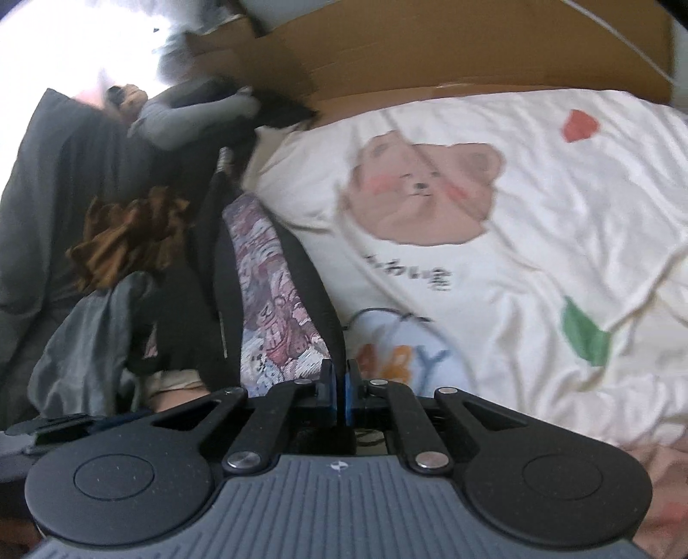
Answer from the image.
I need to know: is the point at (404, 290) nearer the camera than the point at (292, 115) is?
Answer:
yes
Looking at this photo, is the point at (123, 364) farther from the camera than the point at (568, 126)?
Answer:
yes
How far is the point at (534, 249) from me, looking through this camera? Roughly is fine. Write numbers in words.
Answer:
eleven inches
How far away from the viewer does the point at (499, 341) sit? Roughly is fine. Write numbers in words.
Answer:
ten inches
